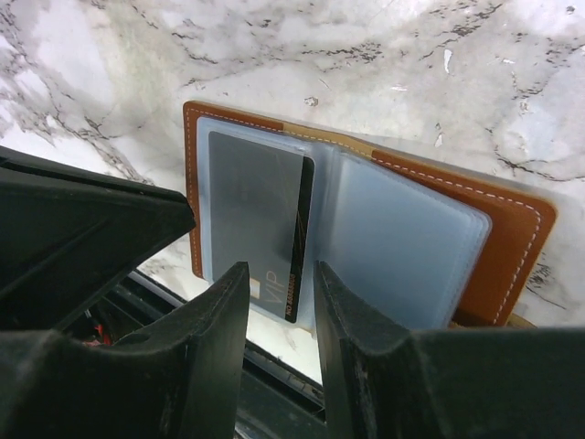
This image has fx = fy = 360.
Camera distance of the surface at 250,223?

Around 6.6in.

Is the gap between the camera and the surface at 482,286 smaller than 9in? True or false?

True.

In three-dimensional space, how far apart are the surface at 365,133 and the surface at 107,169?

Around 7.3in.

